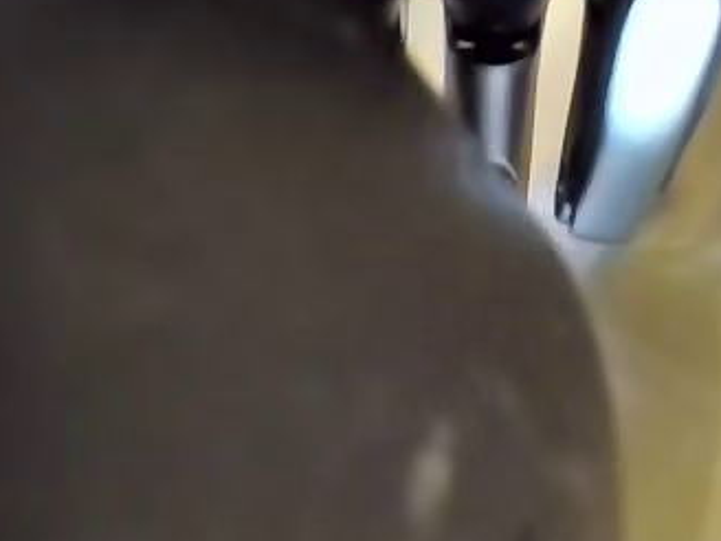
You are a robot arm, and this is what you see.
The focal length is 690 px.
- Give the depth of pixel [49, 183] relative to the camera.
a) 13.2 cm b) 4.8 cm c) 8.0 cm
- b
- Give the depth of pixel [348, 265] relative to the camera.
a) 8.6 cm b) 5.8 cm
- b
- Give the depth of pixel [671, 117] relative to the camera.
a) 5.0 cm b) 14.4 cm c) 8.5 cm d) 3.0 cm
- c
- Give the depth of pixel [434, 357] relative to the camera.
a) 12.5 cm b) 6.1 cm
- b
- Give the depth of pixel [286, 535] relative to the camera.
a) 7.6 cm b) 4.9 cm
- b
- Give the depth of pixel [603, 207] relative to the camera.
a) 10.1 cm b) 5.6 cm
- a
